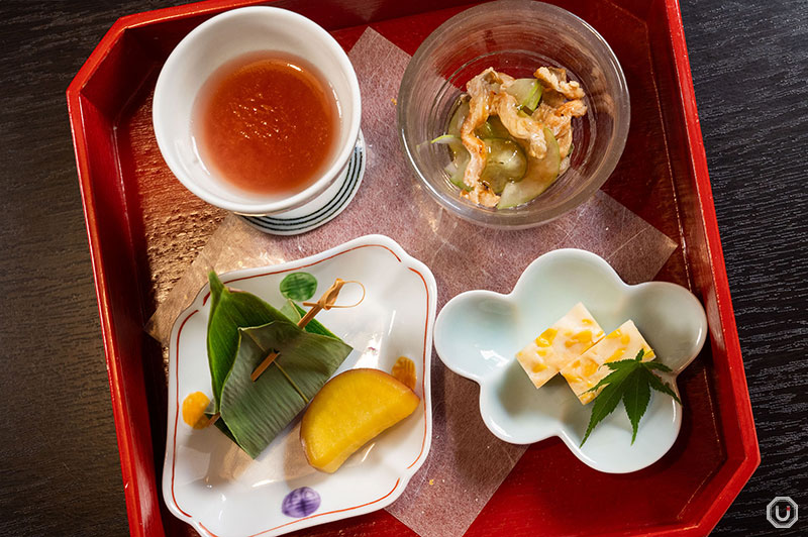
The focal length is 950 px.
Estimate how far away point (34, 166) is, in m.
0.408
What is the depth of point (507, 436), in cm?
36.4
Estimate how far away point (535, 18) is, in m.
0.365
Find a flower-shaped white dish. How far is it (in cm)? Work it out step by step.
Location: (554, 405)
Edges: (435, 332), (678, 372)
Span in pixels = sqrt((678 - 435)**2 + (372 - 332)**2) = 246 px
Physical span ~ 9.6 cm
Depth = focal length * physical span / span in pixels = 950 * 9.6 / 246 = 37.1 cm
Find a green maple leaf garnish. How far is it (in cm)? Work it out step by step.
Location: (628, 391)
Edges: (581, 440), (663, 363)
Span in pixels = sqrt((663 - 581)**2 + (440 - 363)**2) = 112 px
Physical span ~ 4.3 cm
Depth = focal length * physical span / span in pixels = 950 * 4.3 / 112 = 36.5 cm
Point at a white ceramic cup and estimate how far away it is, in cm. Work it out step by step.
Location: (220, 52)
Edges: (180, 180), (317, 26)
Span in pixels = sqrt((317 - 180)**2 + (180 - 26)**2) = 206 px
Physical span ~ 7.7 cm
Depth = focal length * physical span / span in pixels = 950 * 7.7 / 206 = 35.5 cm
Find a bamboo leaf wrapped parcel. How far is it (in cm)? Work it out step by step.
Location: (249, 348)
Edges: (258, 298), (260, 453)
Span in pixels = sqrt((260 - 258)**2 + (453 - 298)**2) = 155 px
Physical span ~ 5.8 cm
Depth = focal length * physical span / span in pixels = 950 * 5.8 / 155 = 35.5 cm
